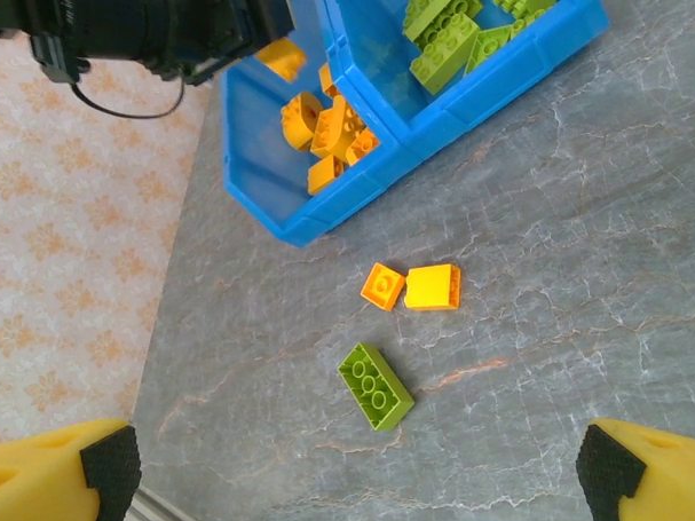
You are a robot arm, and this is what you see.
In the camera image, if the gripper moves a little to the left, is it moving away from or toward the stray green lego at pixel (484, 45)?
away from
If this photo were rotated 180 degrees, which would then sit nearer the bottom edge, the lime green lego at pixel (382, 397) or the stray green lego at pixel (484, 45)?
the stray green lego
If the hand sits mid-frame, which side of it, left or right, has less room to spare because of the stray green lego at pixel (484, 45)?
right
